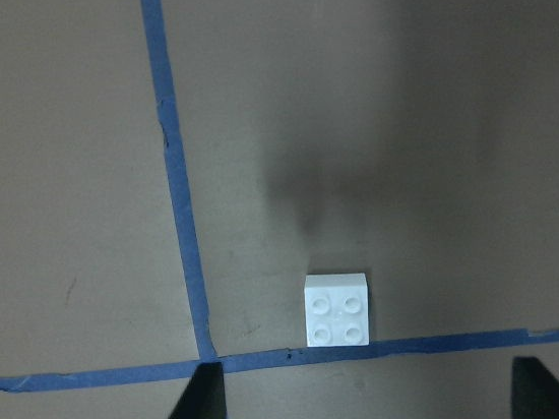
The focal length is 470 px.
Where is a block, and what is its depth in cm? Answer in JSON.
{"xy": [335, 296], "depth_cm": 21.2}
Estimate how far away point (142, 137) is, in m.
0.216
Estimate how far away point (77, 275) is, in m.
0.230
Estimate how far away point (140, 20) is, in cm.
20.6
